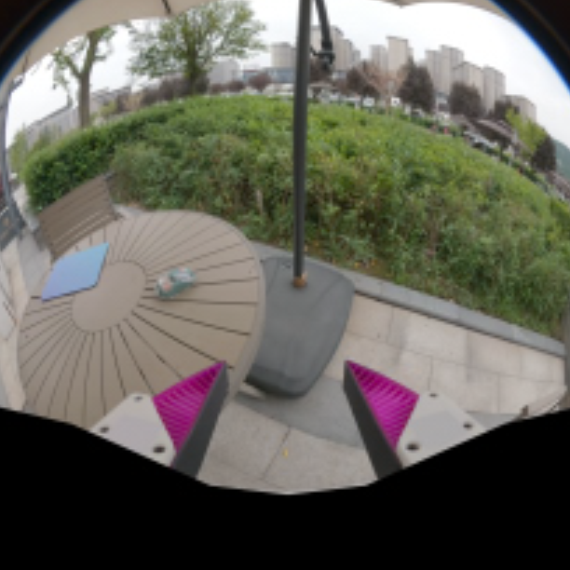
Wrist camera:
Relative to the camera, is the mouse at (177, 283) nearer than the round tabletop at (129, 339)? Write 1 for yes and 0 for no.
0

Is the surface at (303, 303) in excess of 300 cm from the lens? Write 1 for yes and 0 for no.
0

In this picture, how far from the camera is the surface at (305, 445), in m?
0.902 m

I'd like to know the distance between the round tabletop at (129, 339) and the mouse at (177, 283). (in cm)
15.8 cm

